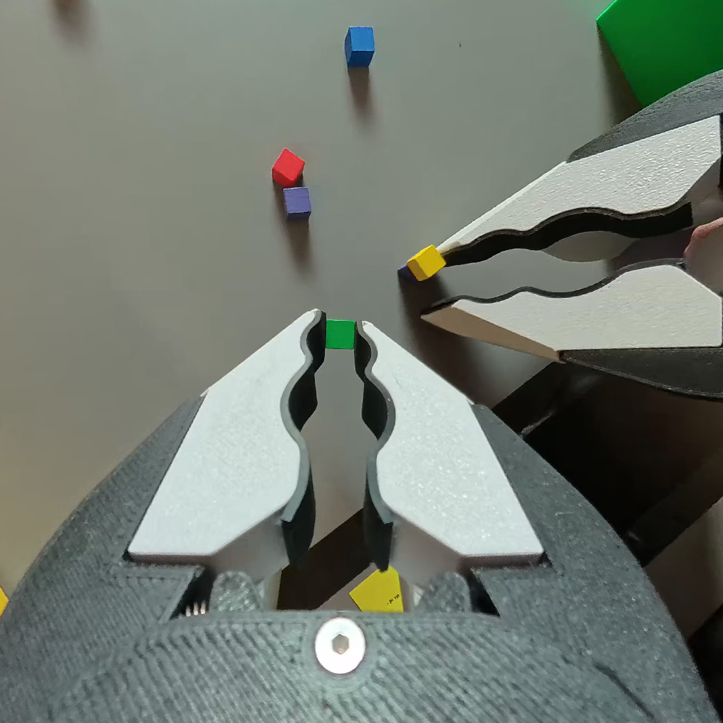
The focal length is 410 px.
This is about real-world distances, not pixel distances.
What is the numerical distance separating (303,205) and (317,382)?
75mm

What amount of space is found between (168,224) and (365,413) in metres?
0.12

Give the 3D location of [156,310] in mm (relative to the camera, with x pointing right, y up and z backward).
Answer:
(-84, 21, -166)

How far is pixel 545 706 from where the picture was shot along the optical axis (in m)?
0.05

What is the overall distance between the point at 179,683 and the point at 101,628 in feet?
0.05

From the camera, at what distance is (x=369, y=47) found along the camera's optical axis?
0.572 feet

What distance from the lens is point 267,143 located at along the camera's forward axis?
0.574 feet

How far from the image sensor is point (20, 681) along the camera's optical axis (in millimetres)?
48

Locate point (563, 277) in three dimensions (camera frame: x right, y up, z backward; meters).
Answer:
(0.102, 0.042, -0.214)

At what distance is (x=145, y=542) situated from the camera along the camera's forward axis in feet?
0.21

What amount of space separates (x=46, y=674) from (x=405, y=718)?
0.143 ft

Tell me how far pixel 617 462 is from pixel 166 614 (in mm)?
235

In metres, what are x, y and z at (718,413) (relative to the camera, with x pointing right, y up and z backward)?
(0.200, -0.029, -0.240)

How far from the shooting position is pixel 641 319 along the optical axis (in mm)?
127

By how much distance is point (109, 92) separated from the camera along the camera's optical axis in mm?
159

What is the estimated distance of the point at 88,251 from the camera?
15.9 cm

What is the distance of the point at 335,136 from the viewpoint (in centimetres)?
18.2

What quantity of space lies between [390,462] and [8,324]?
0.528 ft
